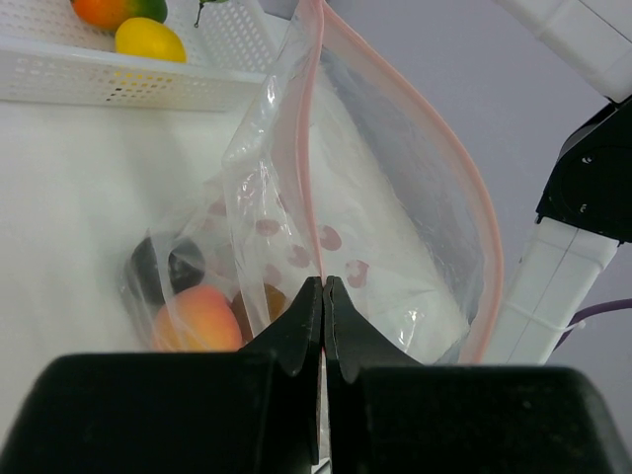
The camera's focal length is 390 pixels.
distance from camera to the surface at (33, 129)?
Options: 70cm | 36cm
36cm

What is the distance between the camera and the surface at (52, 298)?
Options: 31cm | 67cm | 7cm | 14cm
31cm

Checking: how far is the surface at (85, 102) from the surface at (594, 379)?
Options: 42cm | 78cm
78cm

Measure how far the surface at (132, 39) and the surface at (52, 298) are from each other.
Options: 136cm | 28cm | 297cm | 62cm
28cm

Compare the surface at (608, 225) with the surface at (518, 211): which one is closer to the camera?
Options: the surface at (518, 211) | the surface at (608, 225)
the surface at (608, 225)

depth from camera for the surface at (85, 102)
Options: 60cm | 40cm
40cm

